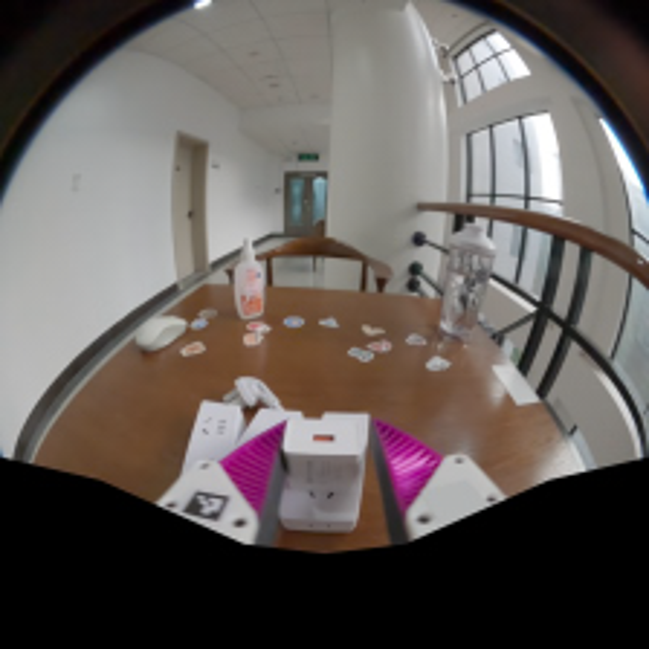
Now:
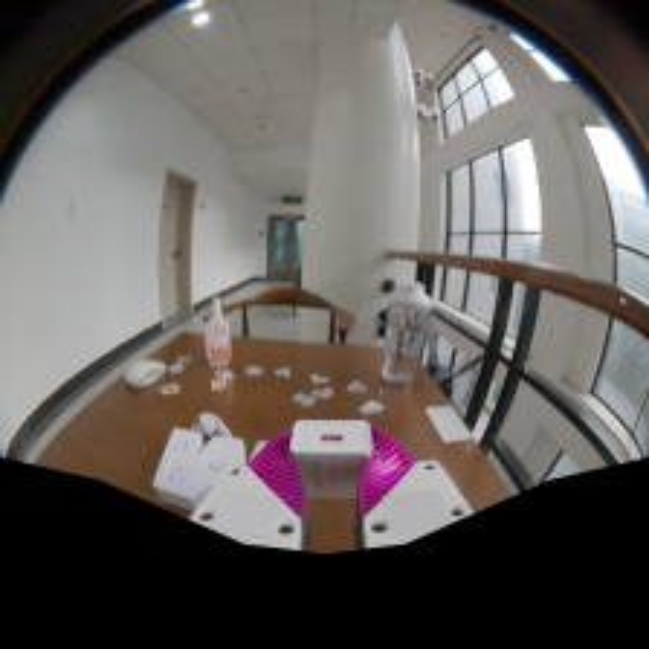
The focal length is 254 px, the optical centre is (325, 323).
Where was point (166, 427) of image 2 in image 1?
[191, 399]
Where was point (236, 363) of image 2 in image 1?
[271, 314]
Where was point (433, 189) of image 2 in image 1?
[453, 150]
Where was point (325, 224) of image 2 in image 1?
[352, 174]
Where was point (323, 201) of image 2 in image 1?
[348, 151]
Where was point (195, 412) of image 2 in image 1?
[231, 378]
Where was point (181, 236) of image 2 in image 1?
[194, 196]
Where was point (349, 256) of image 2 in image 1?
[377, 207]
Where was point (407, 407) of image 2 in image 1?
[472, 364]
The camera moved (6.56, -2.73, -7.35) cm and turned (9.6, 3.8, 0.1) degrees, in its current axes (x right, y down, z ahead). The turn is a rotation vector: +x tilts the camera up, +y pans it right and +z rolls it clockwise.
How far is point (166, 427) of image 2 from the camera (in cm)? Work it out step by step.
Match in image 1: (191, 399)
Lens distortion: too large to triangulate
Estimated depth ≈ 30.9 cm
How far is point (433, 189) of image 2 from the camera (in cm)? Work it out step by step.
Match in image 1: (453, 150)
Lens distortion: too large to triangulate
Estimated depth ≈ 543.7 cm
